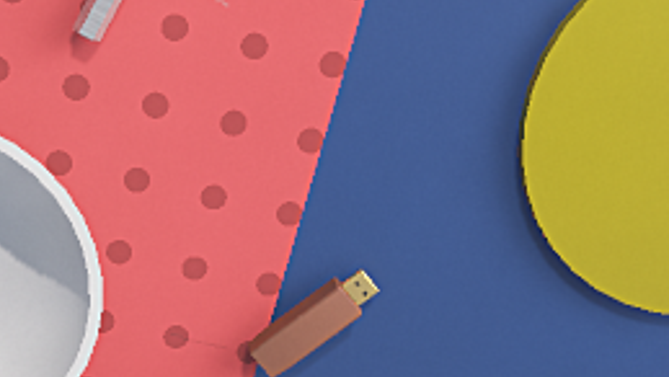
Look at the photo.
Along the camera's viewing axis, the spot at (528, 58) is 32.2 centimetres out.
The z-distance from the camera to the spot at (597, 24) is 31.8 centimetres.
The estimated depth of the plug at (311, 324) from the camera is 32.8 centimetres.
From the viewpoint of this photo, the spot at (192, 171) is 31.7 centimetres away.
